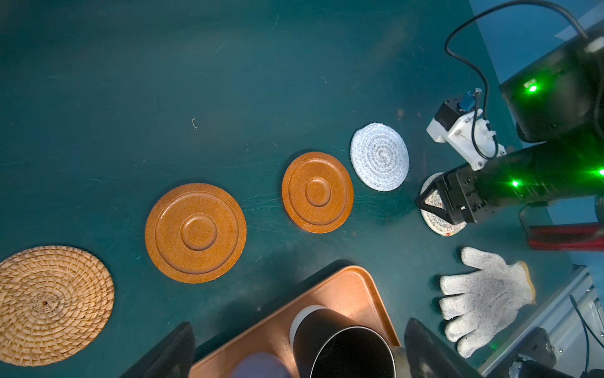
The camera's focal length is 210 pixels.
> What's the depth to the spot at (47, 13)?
23.3 cm
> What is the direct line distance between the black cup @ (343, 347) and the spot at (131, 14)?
46.0 cm
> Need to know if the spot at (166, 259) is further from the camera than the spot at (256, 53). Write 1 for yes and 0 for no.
0
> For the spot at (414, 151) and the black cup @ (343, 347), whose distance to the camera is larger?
the spot at (414, 151)
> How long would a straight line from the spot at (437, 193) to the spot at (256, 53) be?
32.2 cm
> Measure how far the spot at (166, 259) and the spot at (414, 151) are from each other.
39.9 cm
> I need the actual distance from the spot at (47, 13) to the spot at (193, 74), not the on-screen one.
15.0 cm
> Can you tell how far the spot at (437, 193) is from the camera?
31.1 cm
